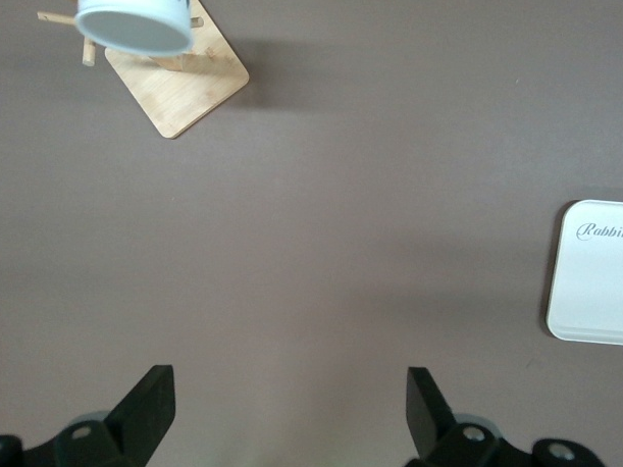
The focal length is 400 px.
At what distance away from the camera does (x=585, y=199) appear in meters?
0.59

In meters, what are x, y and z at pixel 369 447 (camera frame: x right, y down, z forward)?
(0.098, 0.359, 0.654)

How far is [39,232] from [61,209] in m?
0.06

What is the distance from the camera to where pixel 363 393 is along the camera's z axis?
2.109 feet

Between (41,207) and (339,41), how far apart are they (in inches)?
20.88

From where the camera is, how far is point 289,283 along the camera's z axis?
626mm

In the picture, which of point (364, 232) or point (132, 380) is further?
point (132, 380)

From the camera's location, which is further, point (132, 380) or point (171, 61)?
point (132, 380)

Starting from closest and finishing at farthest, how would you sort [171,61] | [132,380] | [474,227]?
[171,61] < [474,227] < [132,380]

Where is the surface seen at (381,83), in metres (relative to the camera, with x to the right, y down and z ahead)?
(0.104, -0.222, 0.585)

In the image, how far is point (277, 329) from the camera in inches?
25.03

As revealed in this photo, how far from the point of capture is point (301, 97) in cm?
59.2

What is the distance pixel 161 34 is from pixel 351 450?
0.65 meters

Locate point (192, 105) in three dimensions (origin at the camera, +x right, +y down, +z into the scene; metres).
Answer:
(-0.178, -0.191, 0.591)

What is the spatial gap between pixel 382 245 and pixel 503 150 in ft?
0.75

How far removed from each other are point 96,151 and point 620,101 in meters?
0.79

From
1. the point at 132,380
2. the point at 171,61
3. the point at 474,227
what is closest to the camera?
the point at 171,61

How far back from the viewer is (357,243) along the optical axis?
2.015 feet

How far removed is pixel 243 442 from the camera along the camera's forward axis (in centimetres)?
66.2

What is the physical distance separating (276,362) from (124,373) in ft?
0.84

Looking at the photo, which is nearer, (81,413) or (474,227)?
(474,227)

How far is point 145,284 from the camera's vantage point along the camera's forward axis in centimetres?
63.6

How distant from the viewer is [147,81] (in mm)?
589
